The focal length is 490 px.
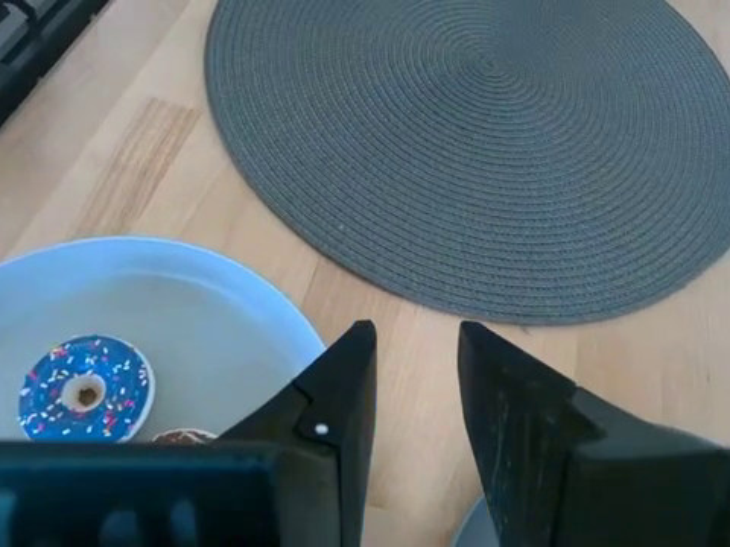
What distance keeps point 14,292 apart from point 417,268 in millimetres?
184

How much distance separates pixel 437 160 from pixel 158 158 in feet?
0.51

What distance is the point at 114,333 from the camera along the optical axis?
21.7cm

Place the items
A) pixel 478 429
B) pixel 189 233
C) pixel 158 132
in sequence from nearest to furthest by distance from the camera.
pixel 478 429
pixel 189 233
pixel 158 132

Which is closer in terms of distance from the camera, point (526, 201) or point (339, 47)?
point (526, 201)

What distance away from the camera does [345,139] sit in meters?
0.29

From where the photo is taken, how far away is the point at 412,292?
25.0 cm

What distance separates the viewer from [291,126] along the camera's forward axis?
286 mm

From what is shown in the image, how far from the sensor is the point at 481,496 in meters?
0.21

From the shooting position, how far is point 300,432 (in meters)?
0.06

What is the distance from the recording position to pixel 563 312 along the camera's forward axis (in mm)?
258

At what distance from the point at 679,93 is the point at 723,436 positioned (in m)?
0.24

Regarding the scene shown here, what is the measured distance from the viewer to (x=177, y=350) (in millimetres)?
218

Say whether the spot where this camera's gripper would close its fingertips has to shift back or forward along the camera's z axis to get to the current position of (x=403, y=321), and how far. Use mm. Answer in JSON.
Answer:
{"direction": "forward", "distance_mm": 134}

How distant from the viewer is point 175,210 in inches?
9.95

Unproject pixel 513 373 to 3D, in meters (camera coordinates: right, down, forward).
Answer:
(0.024, 0.016, 0.080)

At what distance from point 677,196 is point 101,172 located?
0.34 m

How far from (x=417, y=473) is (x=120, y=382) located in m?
0.13

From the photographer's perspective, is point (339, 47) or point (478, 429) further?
point (339, 47)

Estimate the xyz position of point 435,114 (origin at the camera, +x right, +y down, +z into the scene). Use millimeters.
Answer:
(44, -99, 307)

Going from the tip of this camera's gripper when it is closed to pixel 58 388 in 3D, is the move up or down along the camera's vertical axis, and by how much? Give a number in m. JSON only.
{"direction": "down", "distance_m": 0.025}

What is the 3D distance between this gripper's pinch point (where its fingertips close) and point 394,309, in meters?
0.14

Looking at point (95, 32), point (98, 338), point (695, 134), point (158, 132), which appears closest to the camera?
point (98, 338)

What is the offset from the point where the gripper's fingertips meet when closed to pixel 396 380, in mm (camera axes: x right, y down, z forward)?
(4, 31, 120)

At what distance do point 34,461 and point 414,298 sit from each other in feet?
0.72

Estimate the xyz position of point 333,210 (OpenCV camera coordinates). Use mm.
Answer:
(-17, -34, 264)

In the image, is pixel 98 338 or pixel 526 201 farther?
pixel 526 201
